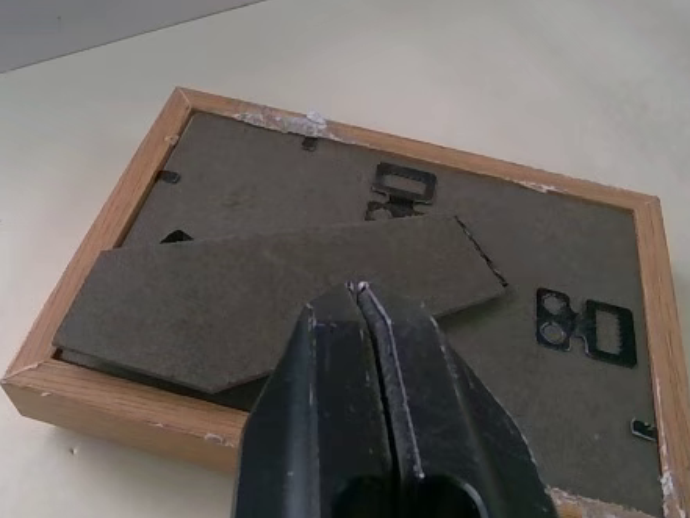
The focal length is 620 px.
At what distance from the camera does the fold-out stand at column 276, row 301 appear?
~148 mm
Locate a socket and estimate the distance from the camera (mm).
not in frame
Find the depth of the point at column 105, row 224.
~161 mm
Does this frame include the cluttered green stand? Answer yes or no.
no
